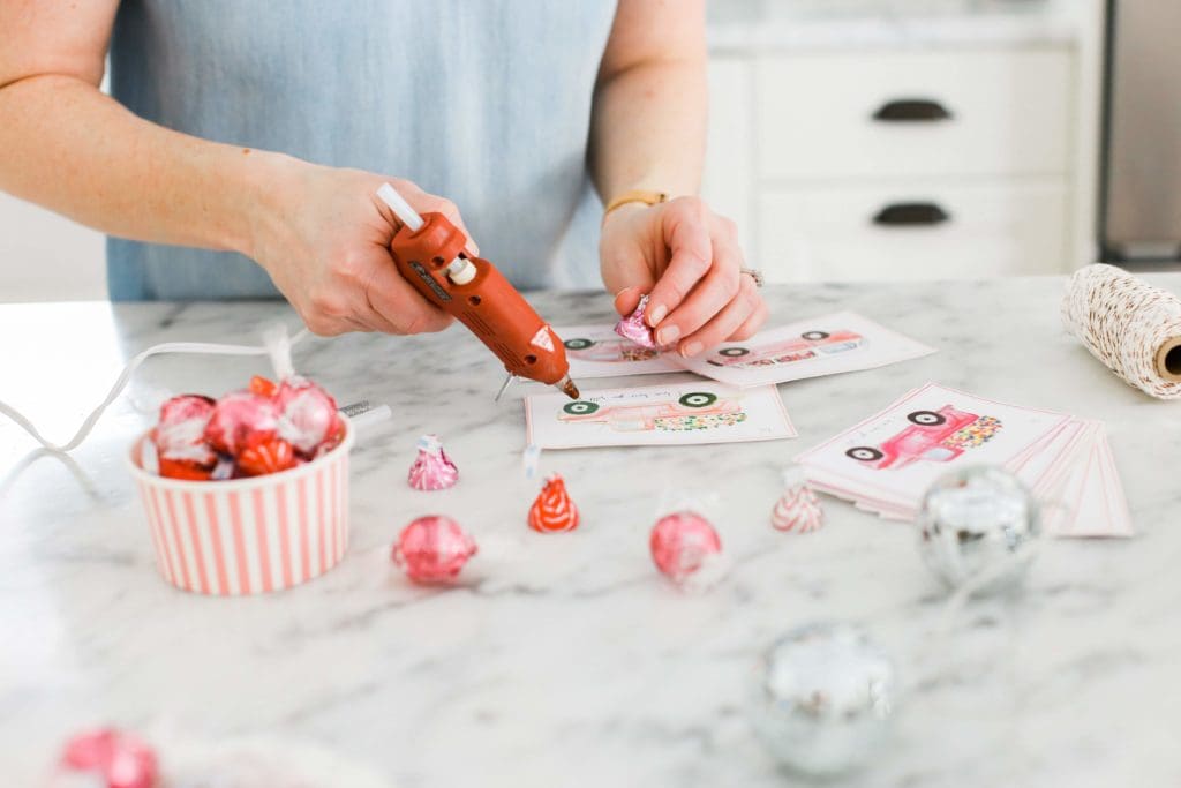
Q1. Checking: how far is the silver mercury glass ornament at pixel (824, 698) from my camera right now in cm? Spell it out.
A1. Sixty-five centimetres

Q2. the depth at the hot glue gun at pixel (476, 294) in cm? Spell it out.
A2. Ninety-three centimetres

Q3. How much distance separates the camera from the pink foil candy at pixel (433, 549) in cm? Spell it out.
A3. Seventy-seven centimetres

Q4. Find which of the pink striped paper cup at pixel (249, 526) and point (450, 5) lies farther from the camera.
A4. Point (450, 5)

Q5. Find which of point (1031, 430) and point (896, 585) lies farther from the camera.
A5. Point (1031, 430)

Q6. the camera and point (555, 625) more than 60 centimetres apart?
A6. Yep

